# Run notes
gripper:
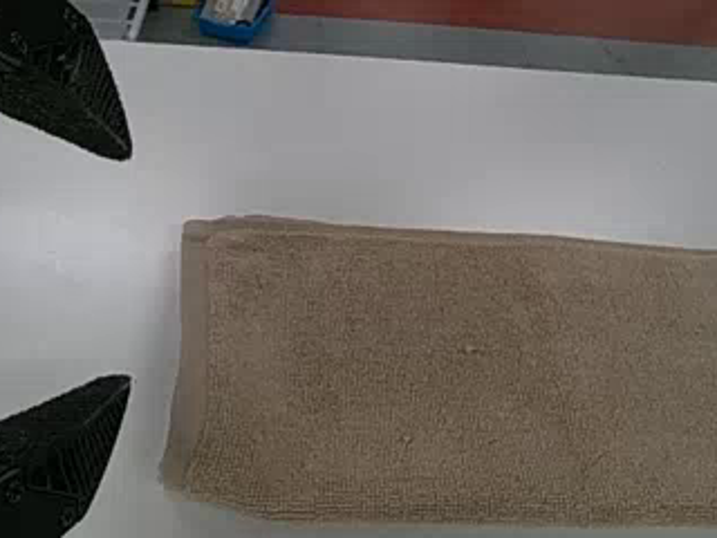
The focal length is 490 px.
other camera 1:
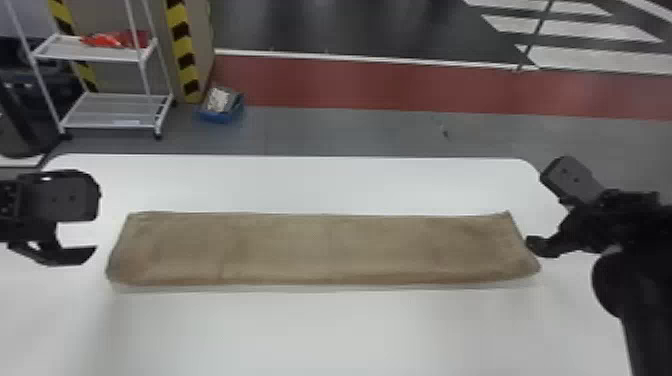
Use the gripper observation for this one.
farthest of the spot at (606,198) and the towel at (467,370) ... spot at (606,198)
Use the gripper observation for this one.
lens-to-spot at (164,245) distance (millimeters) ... 288
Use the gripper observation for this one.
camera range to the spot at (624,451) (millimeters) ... 255
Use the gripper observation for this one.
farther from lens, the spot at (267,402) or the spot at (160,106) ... spot at (160,106)
